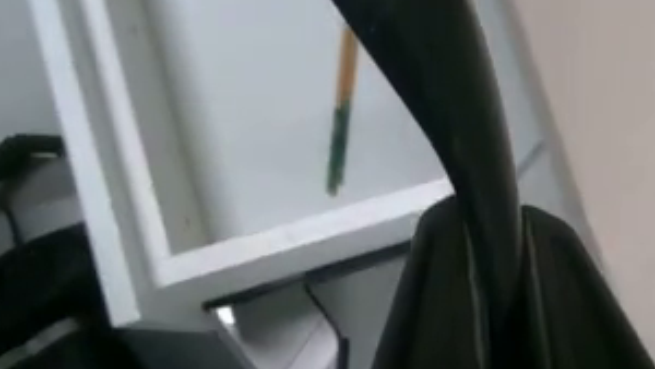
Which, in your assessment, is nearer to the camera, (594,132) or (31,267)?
(594,132)

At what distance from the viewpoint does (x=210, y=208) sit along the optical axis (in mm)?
657

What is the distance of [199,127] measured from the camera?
669 mm

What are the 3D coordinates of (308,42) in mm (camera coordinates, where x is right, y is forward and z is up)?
(-13, 672, 127)

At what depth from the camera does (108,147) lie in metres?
0.514

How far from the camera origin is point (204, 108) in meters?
0.671

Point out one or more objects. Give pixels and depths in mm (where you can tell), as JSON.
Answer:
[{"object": "drawer", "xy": [108, 114], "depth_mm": 532}, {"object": "spoon", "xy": [394, 5]}]

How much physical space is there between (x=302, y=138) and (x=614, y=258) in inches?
17.92

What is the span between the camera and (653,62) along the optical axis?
23.3cm

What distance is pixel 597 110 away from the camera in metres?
0.228

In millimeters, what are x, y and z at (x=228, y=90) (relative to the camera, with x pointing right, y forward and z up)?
(-84, 669, 82)

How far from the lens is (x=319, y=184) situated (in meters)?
0.644

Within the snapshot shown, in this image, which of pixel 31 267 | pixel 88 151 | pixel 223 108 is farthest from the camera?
pixel 31 267

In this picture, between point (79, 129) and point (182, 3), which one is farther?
point (182, 3)

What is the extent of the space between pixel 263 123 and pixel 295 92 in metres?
0.040

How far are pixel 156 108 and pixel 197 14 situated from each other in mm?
114

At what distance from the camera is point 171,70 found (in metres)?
0.682
